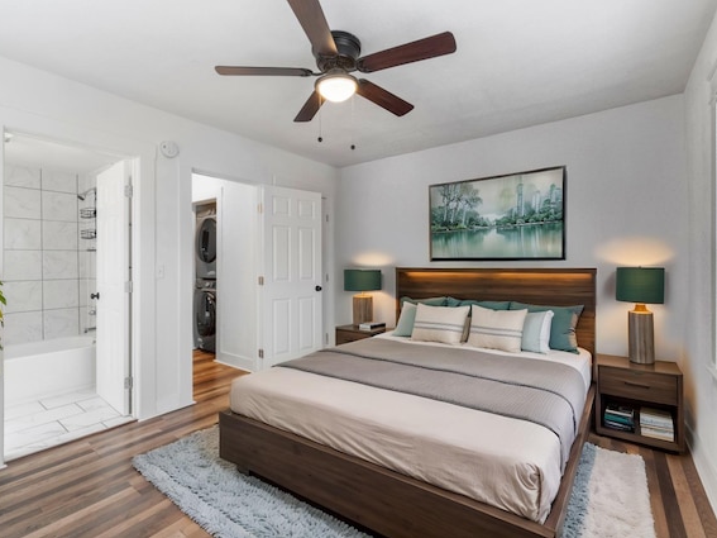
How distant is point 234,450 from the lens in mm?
2271

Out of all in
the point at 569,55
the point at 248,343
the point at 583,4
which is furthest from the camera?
the point at 248,343

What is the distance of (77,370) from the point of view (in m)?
3.69

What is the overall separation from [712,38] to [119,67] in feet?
11.4

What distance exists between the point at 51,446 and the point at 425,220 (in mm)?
3822

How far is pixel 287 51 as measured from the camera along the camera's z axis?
2313mm

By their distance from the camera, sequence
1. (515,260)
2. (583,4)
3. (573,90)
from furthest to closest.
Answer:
(515,260), (573,90), (583,4)

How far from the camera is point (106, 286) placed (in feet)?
11.1

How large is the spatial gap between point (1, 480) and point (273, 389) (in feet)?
5.61

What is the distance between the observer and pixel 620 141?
3.28 meters

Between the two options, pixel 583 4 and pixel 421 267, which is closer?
pixel 583 4

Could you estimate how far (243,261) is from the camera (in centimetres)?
466

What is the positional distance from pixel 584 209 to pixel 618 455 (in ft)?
6.38

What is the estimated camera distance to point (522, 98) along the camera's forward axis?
3042mm

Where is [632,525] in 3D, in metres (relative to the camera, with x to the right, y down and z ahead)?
(1.31, 1.23, 1.91)

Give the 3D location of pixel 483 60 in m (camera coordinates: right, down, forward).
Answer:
(0.79, -1.32, 2.47)

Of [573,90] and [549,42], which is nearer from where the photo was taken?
[549,42]

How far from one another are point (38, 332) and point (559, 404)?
534 centimetres

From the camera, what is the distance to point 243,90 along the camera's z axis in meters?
2.80

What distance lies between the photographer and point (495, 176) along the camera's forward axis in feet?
12.7

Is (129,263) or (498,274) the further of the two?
(498,274)

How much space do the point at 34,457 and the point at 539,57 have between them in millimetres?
4163

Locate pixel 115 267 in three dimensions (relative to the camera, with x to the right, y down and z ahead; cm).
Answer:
(-208, -1, 321)
